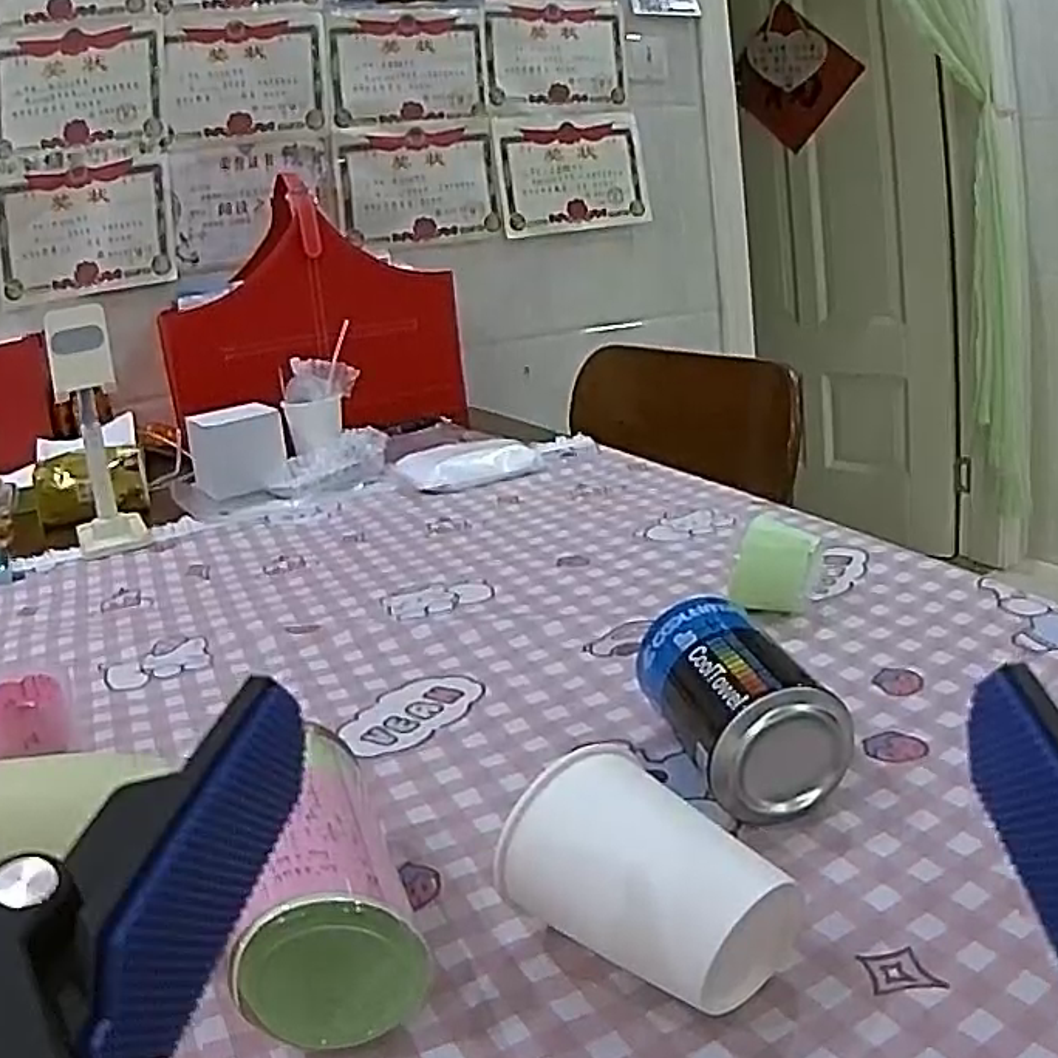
- Measured side to side, is the dark can larger than 3 cm? Yes or no?
= Yes.
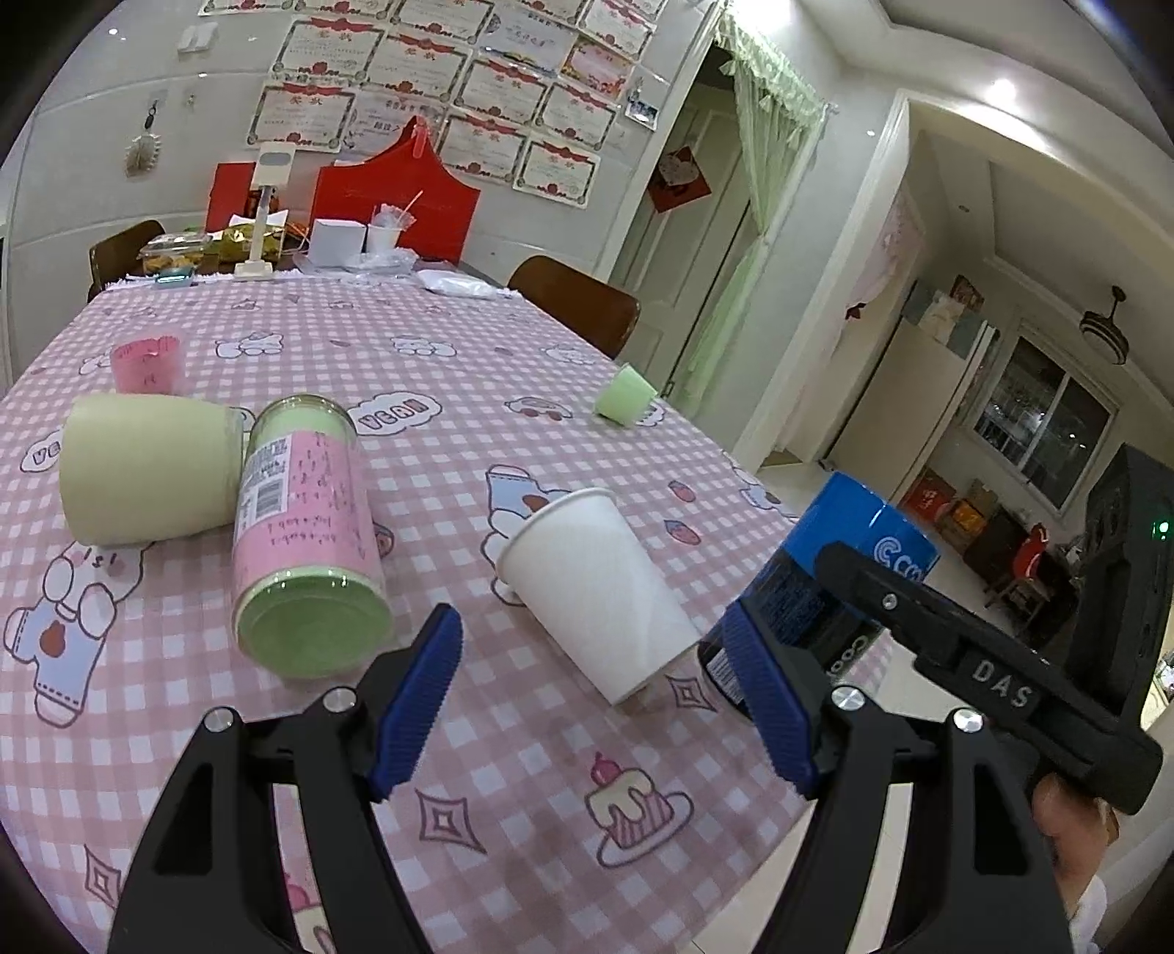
- Measured side to side, is the green cup at <625, 398> larger than 11 cm? Yes or no?
= No.
